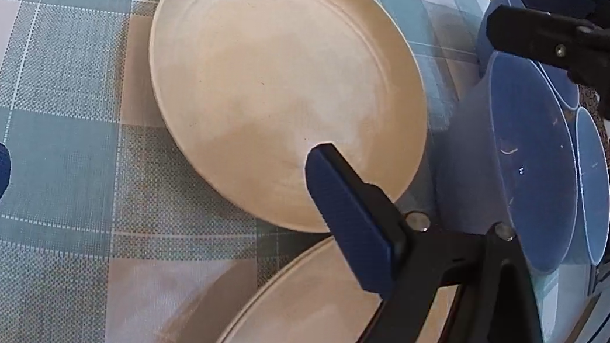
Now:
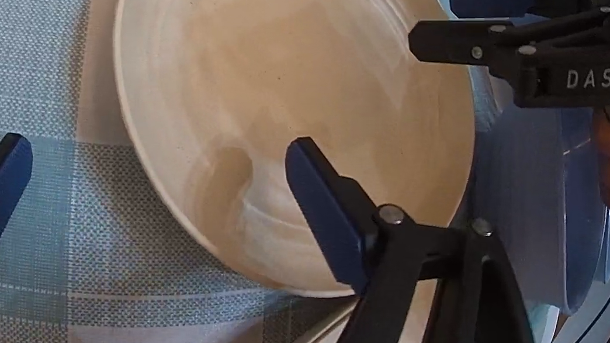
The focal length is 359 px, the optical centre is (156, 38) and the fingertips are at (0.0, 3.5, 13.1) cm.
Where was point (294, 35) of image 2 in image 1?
[281, 55]
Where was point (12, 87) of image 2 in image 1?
[74, 87]
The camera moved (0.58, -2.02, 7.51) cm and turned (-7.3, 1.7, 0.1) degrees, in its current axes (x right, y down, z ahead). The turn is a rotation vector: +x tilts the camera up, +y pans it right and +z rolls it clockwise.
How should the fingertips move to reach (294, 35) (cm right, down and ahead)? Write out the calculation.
Match in image 1: (281, 55)
Lens distortion: small
Without the rotation = (281, 55) rotated by (7.3, -1.7, -0.1) degrees = (269, 9)
Disparity in y = 9 - 35 = -26 px
Pixels from centre = 9 - 38 = -29 px
Depth = (focal length · move down - pixels from centre · move ahead) / disparity = (359 · (-2.02) - (-29) · 7.51) / (-26) = (-725.18 - (-217.79)) / (-26) = -507.39 / (-26) = 19.5 cm
Right of the camera ≈ 7.9 cm
Down from the camera ≈ -0.2 cm
From the fingertips = (right, down, depth) - fingertips = (7.9, -0.2, 19.5) - (0.0, 3.5, 13.1) = (7.9, -3.7, 6.4) cm
If I closed now, would that point be between the fingertips? no
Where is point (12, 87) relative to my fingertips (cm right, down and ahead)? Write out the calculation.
Match in image 1: (74, 87)
Lens distortion: too large to triangulate
Depth by eye ≈ 15.6 cm
Right of the camera ≈ -6.7 cm
Down from the camera ≈ 2.3 cm
From the fingertips = (right, down, depth) - fingertips = (-6.7, 2.3, 15.6) - (0.0, 3.5, 13.1) = (-6.7, -1.2, 2.5) cm
If I closed now, would that point be between the fingertips? no
